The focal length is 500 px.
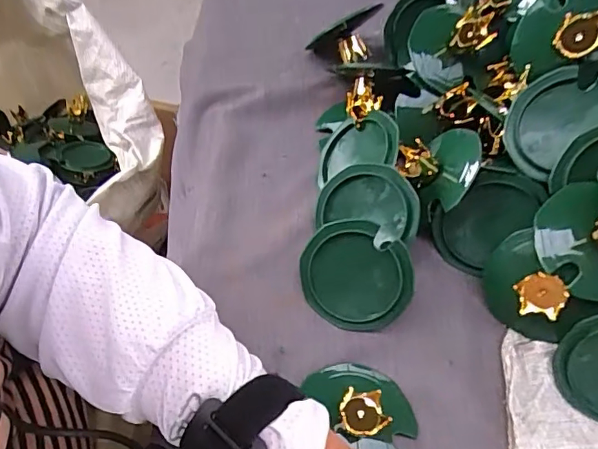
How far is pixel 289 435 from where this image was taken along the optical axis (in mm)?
212

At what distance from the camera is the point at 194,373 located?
0.224 m

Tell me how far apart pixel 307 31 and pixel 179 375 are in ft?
1.357

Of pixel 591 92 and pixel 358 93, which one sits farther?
pixel 358 93

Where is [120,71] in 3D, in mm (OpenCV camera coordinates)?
(-209, -178, 578)

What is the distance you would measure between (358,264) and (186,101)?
26.5 cm

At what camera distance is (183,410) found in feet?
0.716

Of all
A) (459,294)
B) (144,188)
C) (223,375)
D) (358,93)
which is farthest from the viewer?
(144,188)

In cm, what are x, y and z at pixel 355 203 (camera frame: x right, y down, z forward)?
(3.9, -1.4, 38.6)

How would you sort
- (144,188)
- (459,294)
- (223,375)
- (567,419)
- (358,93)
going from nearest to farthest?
1. (223,375)
2. (567,419)
3. (459,294)
4. (358,93)
5. (144,188)

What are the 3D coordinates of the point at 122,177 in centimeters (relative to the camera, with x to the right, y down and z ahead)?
(-18.5, -5.0, 51.0)

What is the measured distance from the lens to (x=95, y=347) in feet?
0.750

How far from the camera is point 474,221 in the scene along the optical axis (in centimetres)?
39.1

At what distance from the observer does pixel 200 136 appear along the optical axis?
0.475 m

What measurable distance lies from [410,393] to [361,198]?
14.0 centimetres

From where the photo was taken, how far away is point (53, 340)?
23.4cm

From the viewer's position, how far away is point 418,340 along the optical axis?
36.1 cm

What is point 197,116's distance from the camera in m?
0.485

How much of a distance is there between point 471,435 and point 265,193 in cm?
22.9

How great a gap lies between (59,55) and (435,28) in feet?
1.605

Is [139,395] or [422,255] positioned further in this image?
[422,255]

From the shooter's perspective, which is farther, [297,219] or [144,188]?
[144,188]

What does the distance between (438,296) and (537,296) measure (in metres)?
0.065
